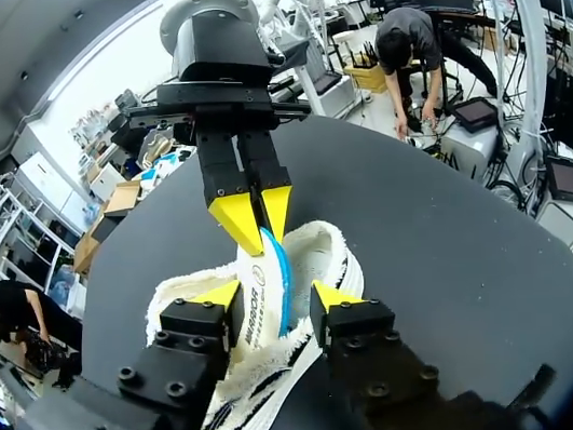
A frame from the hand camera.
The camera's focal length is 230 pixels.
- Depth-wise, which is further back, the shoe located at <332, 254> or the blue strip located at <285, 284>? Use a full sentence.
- In this photo, of the shoe located at <332, 254> and the blue strip located at <285, 284>, the more distant one is the shoe.
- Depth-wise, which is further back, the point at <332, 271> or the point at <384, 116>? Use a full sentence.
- In this photo, of the point at <332, 271> and the point at <384, 116>, the more distant one is the point at <384, 116>.
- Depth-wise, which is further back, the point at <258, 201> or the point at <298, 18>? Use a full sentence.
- In this photo, of the point at <258, 201> and the point at <298, 18>, the more distant one is the point at <298, 18>.
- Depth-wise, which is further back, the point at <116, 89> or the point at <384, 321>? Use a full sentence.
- In this photo, of the point at <116, 89> and the point at <384, 321>, the more distant one is the point at <116, 89>.
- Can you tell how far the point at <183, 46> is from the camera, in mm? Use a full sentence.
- Looking through the camera, the point at <183, 46> is about 115 mm away.
